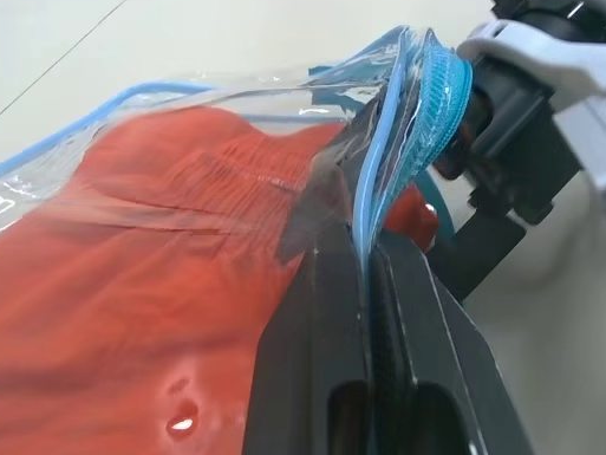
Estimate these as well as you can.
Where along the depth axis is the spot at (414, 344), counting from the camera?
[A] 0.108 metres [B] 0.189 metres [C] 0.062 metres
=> [C] 0.062 metres
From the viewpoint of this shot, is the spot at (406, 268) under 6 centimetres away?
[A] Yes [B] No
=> [B] No
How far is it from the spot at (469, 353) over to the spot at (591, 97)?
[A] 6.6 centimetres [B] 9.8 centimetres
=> [B] 9.8 centimetres
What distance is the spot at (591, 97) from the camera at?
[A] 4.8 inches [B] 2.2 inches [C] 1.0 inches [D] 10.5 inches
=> [A] 4.8 inches
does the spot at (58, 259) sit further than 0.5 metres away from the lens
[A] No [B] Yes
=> [A] No
